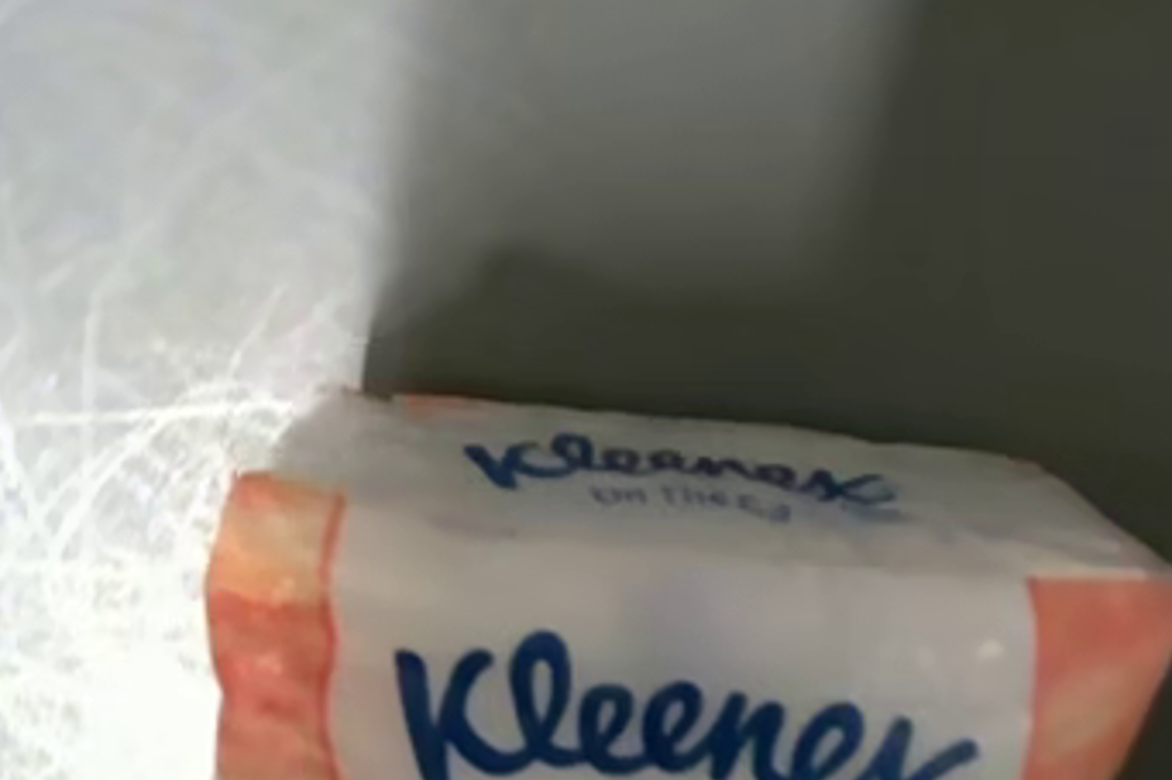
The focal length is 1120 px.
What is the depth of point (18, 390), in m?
0.083
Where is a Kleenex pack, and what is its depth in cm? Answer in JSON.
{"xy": [692, 682], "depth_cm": 5.7}
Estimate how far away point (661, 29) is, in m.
0.074
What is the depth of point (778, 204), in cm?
7.7
